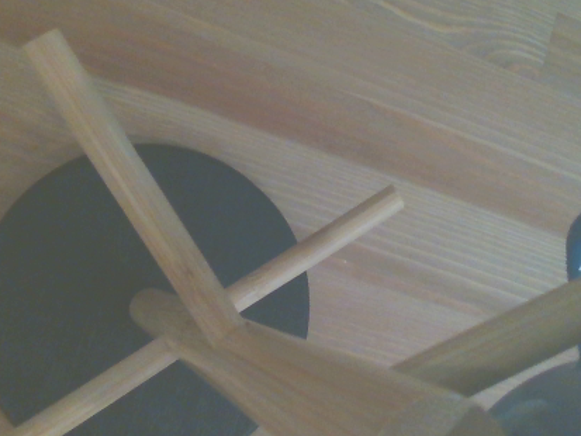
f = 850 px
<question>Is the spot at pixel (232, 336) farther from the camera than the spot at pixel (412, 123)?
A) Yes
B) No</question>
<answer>B</answer>
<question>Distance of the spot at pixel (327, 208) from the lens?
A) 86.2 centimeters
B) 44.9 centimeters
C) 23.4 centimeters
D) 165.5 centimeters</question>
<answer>B</answer>
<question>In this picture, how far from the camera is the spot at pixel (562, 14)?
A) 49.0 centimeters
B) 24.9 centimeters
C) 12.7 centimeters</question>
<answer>A</answer>
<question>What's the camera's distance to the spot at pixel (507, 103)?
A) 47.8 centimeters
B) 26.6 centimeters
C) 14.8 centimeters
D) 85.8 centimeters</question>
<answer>A</answer>
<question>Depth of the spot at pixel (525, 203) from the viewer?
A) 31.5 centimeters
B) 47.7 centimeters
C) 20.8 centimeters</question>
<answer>B</answer>
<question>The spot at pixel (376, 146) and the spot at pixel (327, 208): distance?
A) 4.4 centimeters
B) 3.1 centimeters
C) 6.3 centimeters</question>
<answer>A</answer>
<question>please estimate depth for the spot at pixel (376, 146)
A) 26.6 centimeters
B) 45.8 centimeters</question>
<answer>B</answer>
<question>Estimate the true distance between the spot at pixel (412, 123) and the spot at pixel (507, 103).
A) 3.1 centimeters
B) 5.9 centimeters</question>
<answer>B</answer>
